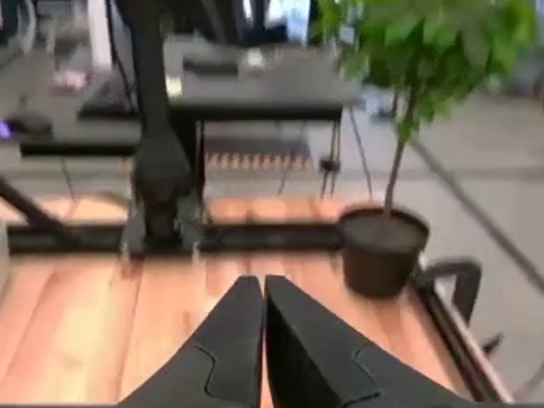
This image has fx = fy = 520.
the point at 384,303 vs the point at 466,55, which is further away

The point at 384,303 sits farther back.

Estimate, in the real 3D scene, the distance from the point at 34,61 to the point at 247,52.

Just about 13.0 feet.

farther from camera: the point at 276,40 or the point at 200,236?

Probably the point at 276,40.

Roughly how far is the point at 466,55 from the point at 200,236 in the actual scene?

The distance is about 1.5 feet.

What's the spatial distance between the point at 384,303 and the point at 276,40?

Straight line: 2.8 feet.

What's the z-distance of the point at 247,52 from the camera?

Depth: 4.4 feet.

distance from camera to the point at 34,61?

It's about 14.9 feet away.

